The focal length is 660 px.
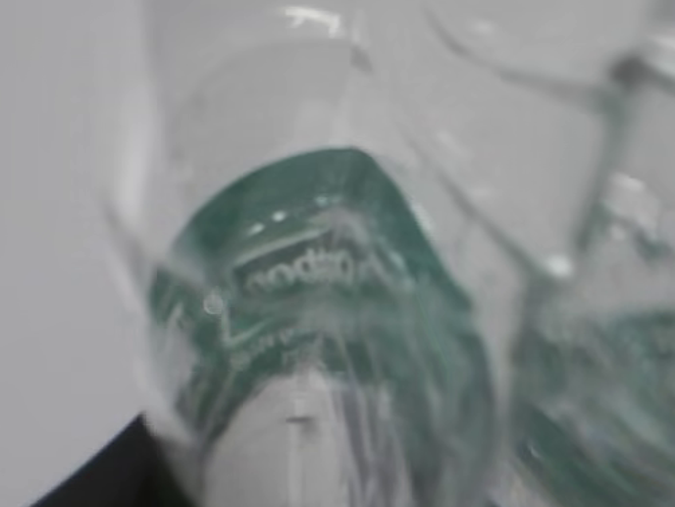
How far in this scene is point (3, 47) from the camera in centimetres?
29.5

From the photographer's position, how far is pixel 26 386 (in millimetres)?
229

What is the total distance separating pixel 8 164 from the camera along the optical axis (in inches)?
10.54

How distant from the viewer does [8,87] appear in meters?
0.285

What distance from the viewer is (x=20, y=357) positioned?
23.4 centimetres

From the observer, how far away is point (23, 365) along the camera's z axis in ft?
0.764
